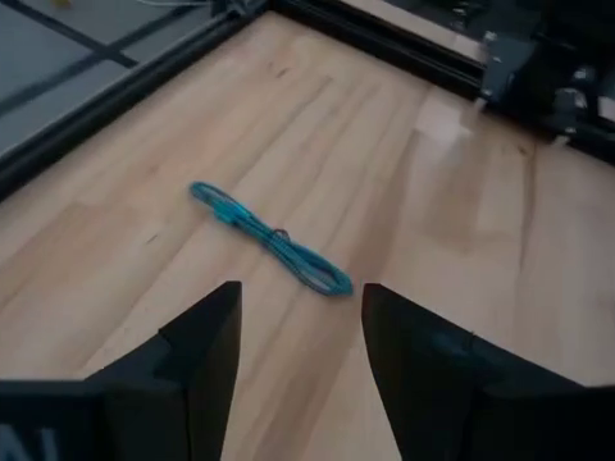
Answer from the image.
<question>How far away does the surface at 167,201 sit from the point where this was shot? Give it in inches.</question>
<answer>Approximately 13 in.</answer>
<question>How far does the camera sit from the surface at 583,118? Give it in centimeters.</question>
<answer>Approximately 55 cm.</answer>
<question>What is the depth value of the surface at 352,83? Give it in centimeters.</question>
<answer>Approximately 52 cm.</answer>
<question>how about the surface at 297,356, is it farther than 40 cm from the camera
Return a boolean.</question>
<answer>False</answer>
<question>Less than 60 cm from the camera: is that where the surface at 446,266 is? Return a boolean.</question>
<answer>True</answer>
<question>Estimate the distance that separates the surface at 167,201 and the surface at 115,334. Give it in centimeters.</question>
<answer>Approximately 12 cm.</answer>
